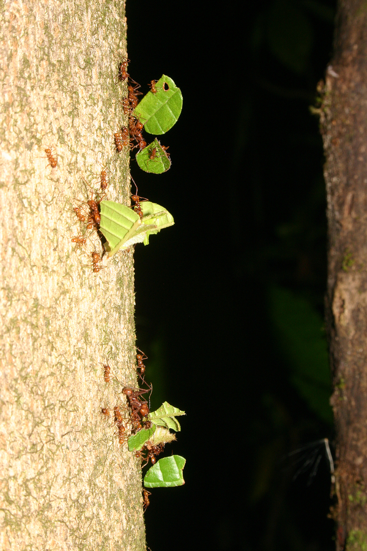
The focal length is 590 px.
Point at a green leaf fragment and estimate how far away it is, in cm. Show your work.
Pixel: (131, 224)
Edges: (100, 230), (172, 216)
Span in pixels = √((172 − 100)² + (230 − 216)²) = 73 px
Real span ≈ 1.9 cm
Distance = focal length × real span / span in pixels = 590 × 1.9 / 73 = 15.4 cm
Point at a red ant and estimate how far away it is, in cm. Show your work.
Pixel: (92, 213)
Edges: (85, 180), (95, 229)
Span in pixels = √((95 − 85)² + (229 − 180)²) = 50 px
Real span ≈ 1.3 cm
Distance = focal length × real span / span in pixels = 590 × 1.3 / 50 = 15.3 cm
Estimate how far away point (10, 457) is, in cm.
13.4
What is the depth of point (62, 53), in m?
0.145
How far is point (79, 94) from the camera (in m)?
0.150
